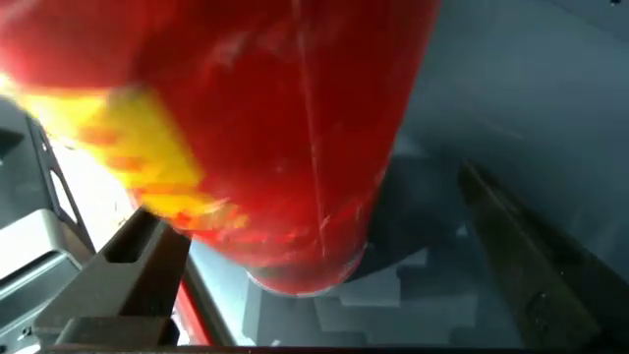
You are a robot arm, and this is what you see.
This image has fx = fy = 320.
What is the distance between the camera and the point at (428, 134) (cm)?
18.3 cm
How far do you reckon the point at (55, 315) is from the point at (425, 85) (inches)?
7.9 in
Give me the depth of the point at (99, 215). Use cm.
35.5 cm
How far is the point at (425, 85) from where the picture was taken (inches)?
7.9 in
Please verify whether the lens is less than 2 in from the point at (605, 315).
no
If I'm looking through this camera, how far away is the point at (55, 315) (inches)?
2.5 in
